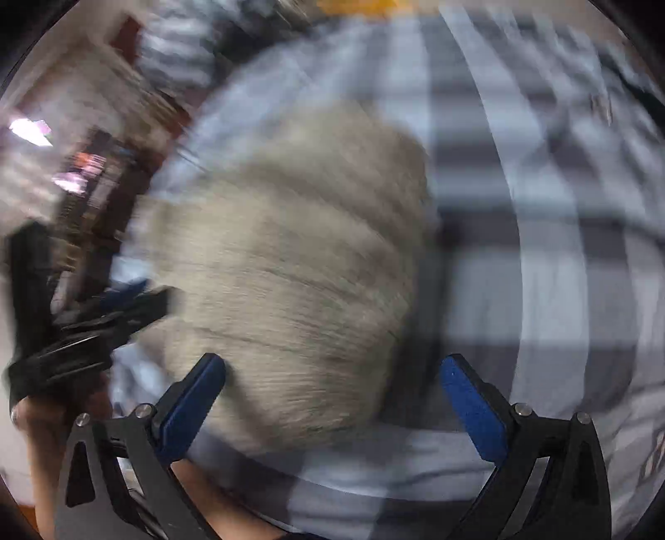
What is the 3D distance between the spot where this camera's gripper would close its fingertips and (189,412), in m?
0.078

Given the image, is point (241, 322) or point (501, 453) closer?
point (501, 453)

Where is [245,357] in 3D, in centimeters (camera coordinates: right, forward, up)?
(-3.7, 9.9, -3.1)

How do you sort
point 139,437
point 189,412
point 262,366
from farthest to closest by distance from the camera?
point 262,366
point 189,412
point 139,437

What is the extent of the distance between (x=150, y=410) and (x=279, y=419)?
54mm

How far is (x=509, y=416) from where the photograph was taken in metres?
0.061

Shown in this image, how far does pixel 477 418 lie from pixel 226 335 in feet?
0.347

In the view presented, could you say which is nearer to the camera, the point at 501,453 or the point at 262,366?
the point at 501,453

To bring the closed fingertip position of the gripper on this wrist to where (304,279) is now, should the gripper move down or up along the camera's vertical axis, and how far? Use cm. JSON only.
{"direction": "up", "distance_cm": 3.8}

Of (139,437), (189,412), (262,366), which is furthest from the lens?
(262,366)

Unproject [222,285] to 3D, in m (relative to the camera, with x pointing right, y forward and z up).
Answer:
(-0.049, 0.105, -0.001)

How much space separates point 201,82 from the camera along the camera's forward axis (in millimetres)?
941

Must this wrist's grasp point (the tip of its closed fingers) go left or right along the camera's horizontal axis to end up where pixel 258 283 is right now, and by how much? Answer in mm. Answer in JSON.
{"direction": "left", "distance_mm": 32}

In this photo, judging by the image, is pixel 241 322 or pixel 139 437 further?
pixel 241 322

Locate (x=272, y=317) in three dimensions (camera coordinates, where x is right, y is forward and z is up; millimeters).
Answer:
(-24, 100, -14)

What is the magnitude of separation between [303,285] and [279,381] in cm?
4.0

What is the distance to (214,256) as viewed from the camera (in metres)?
0.108

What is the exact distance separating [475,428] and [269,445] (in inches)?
3.52

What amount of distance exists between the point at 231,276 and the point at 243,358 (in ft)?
0.116

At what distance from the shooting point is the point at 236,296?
0.103m

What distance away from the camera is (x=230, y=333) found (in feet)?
0.335

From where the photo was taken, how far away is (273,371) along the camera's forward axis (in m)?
0.097

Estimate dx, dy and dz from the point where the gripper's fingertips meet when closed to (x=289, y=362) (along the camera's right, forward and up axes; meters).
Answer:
(-0.018, -0.032, 0.005)

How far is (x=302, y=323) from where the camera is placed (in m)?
0.099

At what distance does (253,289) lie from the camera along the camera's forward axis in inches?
4.00

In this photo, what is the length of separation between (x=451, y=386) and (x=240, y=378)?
0.092m

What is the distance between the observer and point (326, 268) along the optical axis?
104mm
